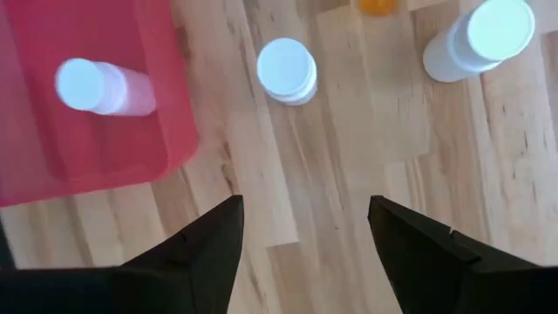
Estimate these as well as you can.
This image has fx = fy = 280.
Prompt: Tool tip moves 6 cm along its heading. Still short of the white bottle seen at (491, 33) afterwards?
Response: Yes.

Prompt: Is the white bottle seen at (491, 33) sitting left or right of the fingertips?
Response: right

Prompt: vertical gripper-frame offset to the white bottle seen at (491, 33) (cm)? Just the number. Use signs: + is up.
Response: 6.6

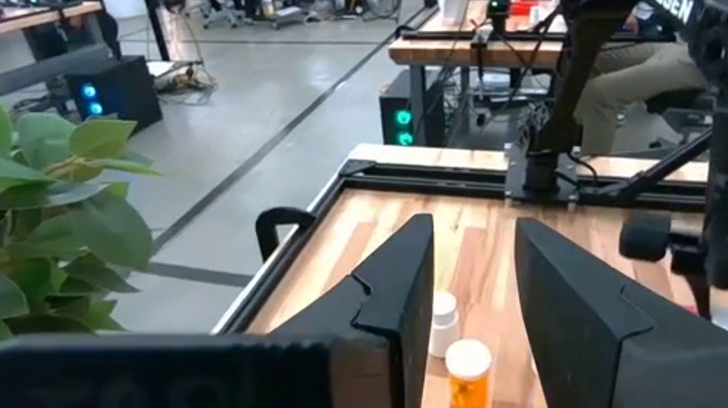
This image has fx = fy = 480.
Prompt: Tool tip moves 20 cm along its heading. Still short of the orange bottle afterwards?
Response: Yes.

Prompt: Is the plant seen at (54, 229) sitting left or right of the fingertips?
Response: left

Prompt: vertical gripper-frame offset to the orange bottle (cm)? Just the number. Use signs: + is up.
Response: -29.6

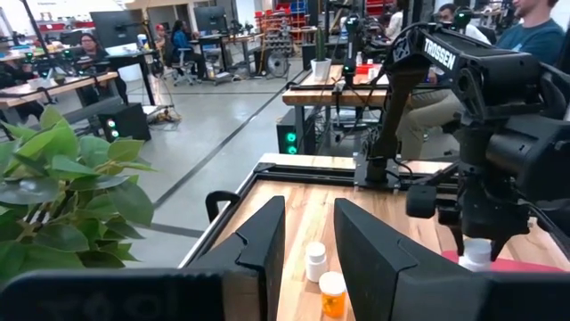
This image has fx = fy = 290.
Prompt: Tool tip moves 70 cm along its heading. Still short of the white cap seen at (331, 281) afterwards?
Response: No.

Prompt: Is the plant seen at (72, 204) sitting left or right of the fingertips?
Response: left

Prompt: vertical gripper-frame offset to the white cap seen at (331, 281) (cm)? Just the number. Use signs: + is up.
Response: -29.4

